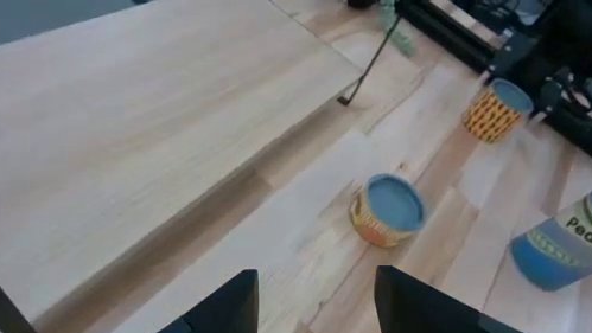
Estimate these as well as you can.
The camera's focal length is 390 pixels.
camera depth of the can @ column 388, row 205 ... 36.3 centimeters
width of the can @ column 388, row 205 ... 7.3 centimeters
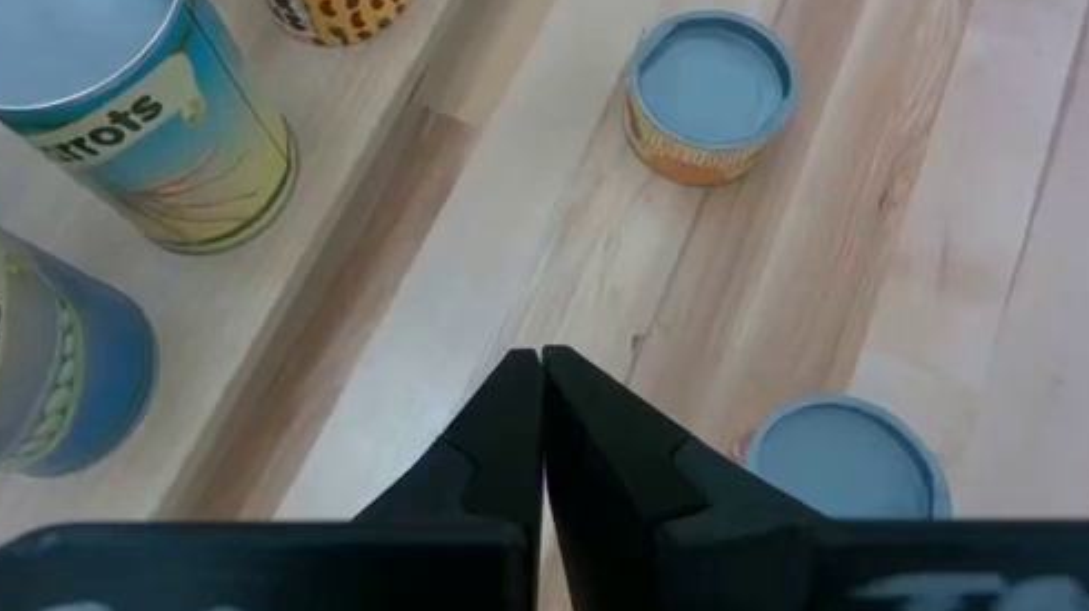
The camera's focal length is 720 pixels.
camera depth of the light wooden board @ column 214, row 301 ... 25.5 centimeters
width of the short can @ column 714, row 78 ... 6.3 centimeters
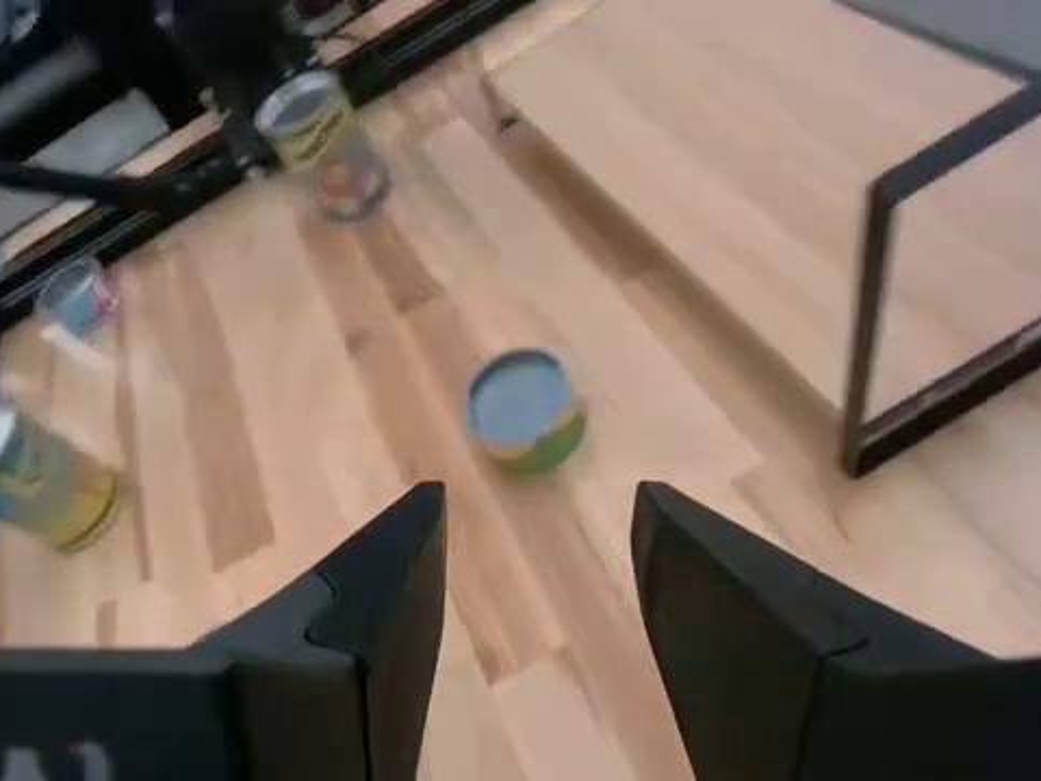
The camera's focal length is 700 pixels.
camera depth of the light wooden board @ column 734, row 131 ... 42.0 centimeters
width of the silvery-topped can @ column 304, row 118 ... 6.4 centimeters
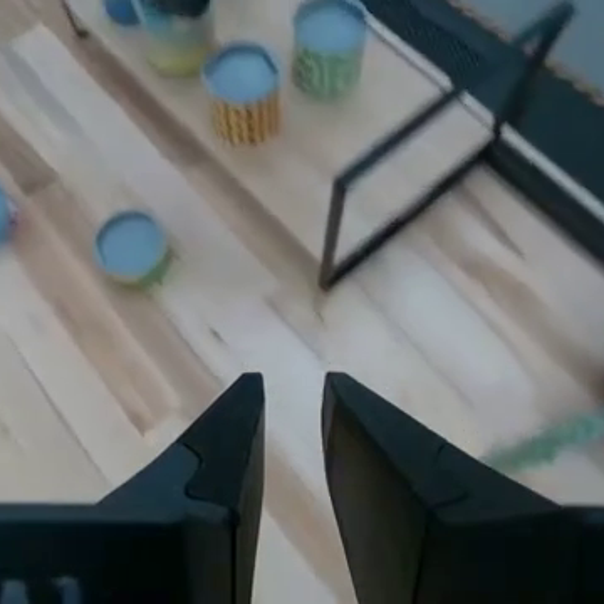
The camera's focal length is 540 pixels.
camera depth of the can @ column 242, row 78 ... 44.4 centimeters
